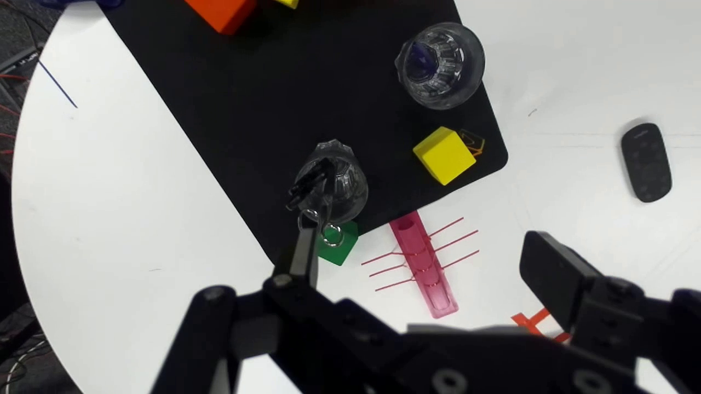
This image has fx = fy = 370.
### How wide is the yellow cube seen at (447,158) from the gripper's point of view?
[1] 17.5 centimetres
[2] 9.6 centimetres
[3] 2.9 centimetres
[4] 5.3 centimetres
4

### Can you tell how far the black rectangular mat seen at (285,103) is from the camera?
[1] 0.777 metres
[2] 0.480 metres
2

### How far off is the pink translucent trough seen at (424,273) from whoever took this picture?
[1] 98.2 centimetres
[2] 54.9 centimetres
2

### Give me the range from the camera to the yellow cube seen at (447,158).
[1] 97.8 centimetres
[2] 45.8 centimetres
2

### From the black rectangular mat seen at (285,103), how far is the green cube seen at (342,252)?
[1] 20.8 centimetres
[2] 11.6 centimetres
1

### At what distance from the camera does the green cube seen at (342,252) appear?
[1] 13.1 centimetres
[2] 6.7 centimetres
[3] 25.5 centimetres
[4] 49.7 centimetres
4

